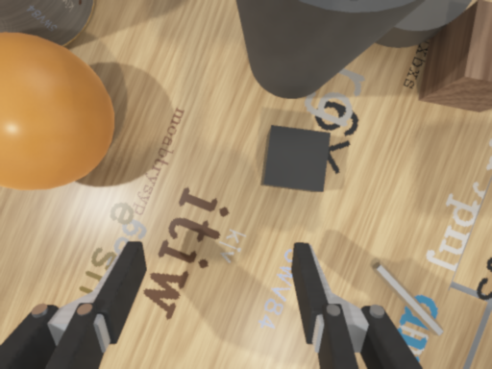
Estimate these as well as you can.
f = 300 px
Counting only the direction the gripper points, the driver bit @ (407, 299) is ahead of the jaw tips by 10 mm.
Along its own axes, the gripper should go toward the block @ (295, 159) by 37 mm to the right and 39 mm up.
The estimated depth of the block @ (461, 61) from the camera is 144 mm.
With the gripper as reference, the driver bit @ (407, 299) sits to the right.
